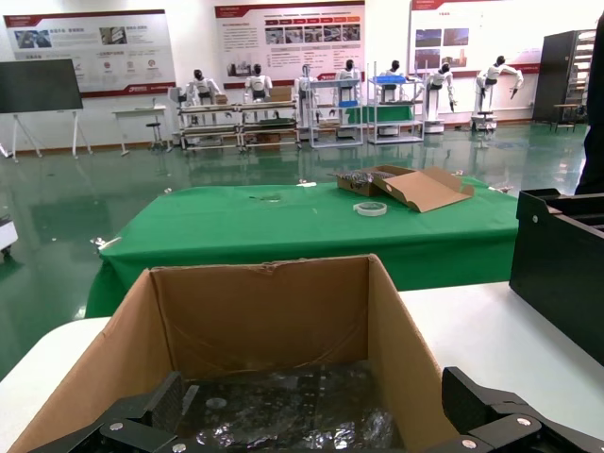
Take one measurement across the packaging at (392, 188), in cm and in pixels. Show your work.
Real size ≈ 43.8 cm
Opposite edges: (338, 186), (472, 191)
Apparent size = √((472 - 338)² + (191 - 186)²) = 134 px
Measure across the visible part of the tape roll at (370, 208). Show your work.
Real size ≈ 9.5 cm
Opposite edges: (353, 209), (386, 209)
Apparent size = 386 - 353 = 33 px
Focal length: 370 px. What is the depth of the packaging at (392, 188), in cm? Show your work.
Depth = focal length · real size / apparent size = 370 · 43.8 / 134 = 120.9 cm
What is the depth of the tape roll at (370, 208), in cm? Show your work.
Depth = focal length · real size / apparent size = 370 · 9.5 / 33 = 106.5 cm
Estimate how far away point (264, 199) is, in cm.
123.7
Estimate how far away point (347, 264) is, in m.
0.389
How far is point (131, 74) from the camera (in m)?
6.676
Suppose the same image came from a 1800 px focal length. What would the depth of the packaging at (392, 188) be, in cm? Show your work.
Depth = focal length · real size / apparent size = 1800 · 43.8 / 134 = 588.4 cm
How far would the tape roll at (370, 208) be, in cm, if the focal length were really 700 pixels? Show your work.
Depth = focal length · real size / apparent size = 700 · 9.5 / 33 = 201.5 cm
